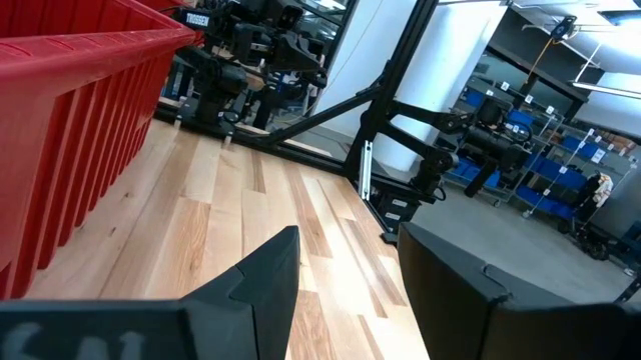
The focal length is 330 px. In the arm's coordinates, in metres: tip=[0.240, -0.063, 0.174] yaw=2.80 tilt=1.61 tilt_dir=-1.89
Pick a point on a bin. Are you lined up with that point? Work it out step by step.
Bin: pixel (87, 49)
Spot straight below the gripper: below the picture
Error right in the picture ≈ -0.148 m
Error up in the picture ≈ 0.080 m
Picture right, in the arm's axes = (cos(yaw), sin(yaw)) = (cos(2.80), sin(2.80)) = (-0.942, 0.335)
Picture up, in the arm's axes = (-sin(yaw), cos(yaw)) = (-0.335, -0.942)
Move = error right * picture right + error up * picture up = -0.148 * (-0.942, 0.335) + 0.080 * (-0.335, -0.942) = (0.113, -0.125) m
Goal = tip + move = (0.240, -0.063) + (0.113, -0.125) = (0.353, -0.188) m
Distance to move = sqrt(0.113^2 + (-0.125)^2) = 0.169 m
Lined up (within 0.02 m)? 0.169 >= 0.02, so no
